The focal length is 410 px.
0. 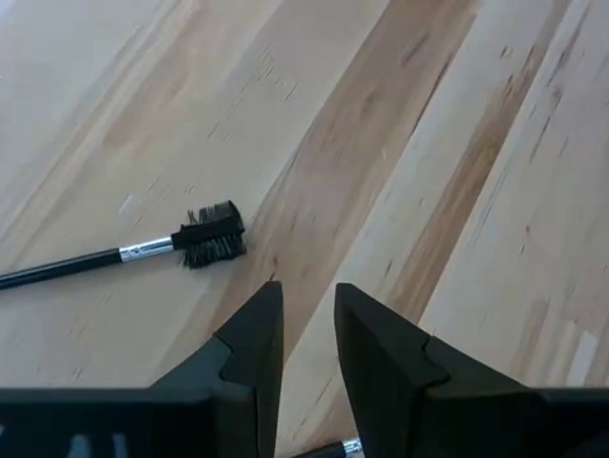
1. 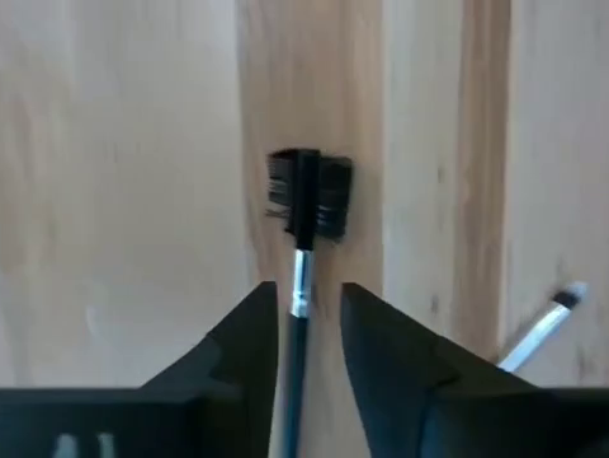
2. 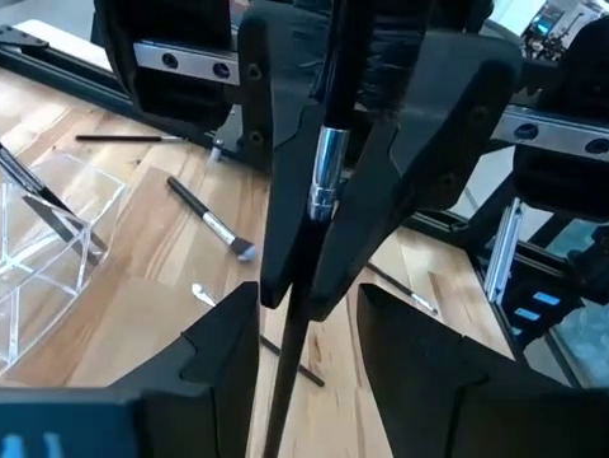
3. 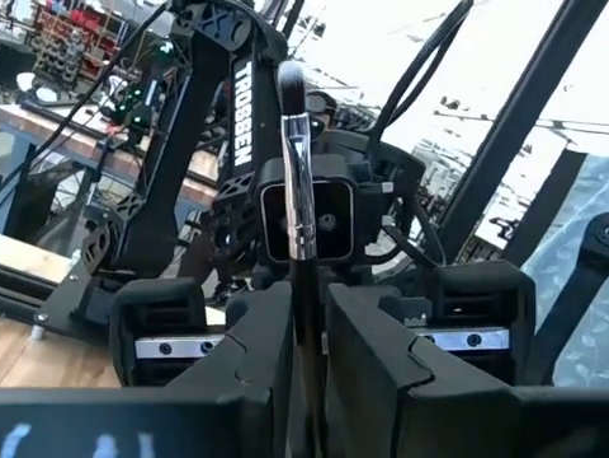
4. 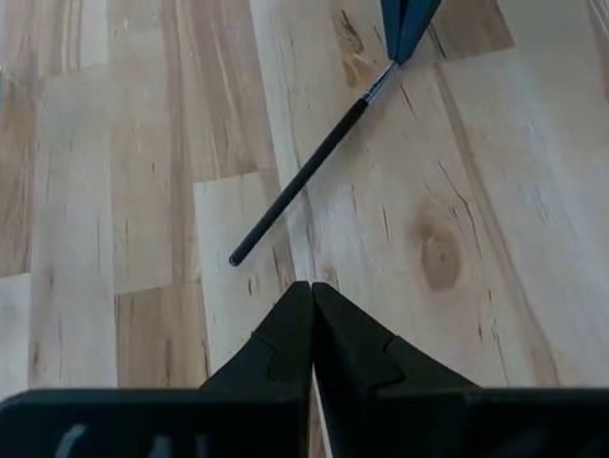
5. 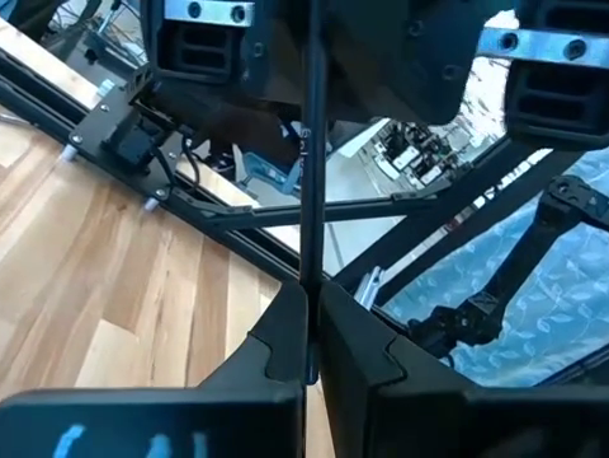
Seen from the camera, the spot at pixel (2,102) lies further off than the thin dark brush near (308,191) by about 31.7 cm.
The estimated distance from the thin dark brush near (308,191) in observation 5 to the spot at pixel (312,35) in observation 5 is 3.7 cm.
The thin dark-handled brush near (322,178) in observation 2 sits 9.5 cm from the camera.
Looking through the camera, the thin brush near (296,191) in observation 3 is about 9.2 cm away.
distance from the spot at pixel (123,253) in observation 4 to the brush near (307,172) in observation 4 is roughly 9.9 cm
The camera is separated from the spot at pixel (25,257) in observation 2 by 31.8 cm.
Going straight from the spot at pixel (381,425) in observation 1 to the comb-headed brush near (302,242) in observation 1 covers 5.7 cm.
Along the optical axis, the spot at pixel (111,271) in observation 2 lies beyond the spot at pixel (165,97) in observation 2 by 18.1 cm.
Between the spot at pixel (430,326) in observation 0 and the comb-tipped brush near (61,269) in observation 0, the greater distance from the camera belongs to the spot at pixel (430,326) in observation 0.
